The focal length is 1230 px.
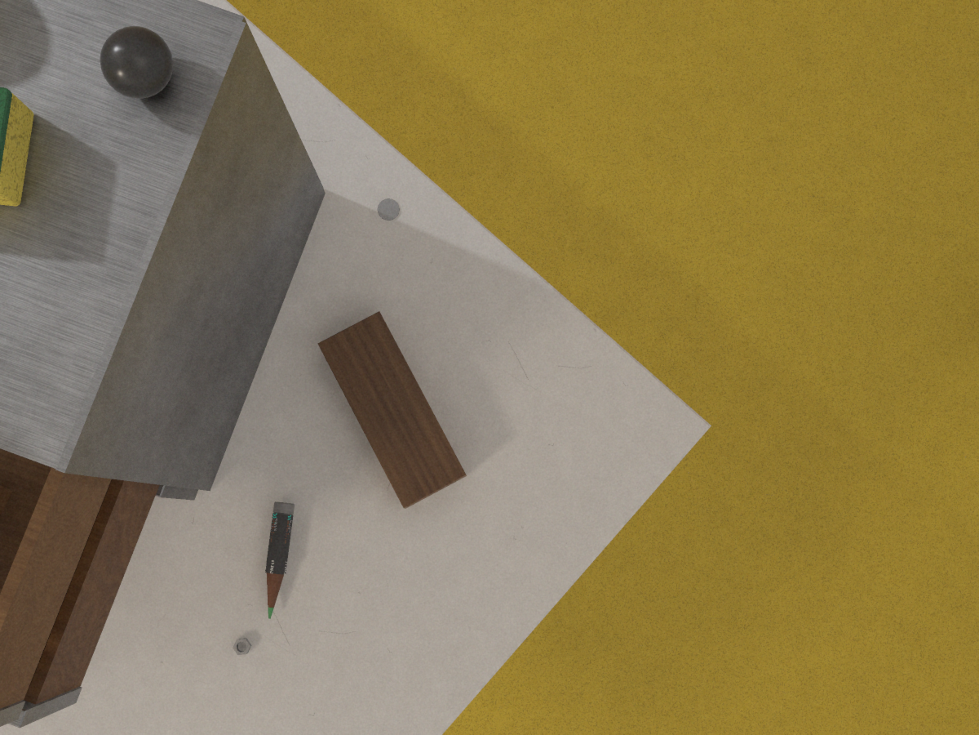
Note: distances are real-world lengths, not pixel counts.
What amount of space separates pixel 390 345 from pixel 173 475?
219 millimetres

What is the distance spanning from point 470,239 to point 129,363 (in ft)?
1.386

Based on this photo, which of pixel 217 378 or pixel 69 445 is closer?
pixel 69 445

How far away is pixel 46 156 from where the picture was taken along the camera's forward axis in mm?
709

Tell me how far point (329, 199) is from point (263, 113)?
0.272 meters

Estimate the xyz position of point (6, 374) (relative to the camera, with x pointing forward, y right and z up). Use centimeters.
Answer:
(69.3, -27.2, -0.4)

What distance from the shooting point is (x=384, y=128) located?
2.017m

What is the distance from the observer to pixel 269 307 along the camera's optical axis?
3.392 feet

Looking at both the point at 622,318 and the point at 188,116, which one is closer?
the point at 188,116

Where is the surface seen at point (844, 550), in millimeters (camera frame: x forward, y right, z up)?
(1936, 560, -289)

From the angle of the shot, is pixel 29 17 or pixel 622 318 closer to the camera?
pixel 29 17

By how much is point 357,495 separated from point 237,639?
0.156 meters

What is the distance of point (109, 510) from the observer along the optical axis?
834 mm

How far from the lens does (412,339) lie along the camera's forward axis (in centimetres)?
107.5

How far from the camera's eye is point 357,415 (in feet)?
3.392

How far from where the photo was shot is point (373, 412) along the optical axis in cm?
103.4

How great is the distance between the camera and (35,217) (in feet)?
2.313
